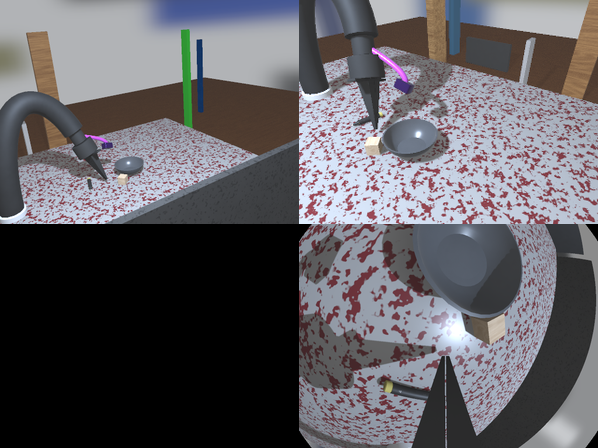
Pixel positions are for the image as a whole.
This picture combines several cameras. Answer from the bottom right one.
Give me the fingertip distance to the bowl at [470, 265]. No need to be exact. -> 11 cm
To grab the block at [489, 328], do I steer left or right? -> right
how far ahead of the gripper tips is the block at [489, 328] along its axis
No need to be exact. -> 1 cm
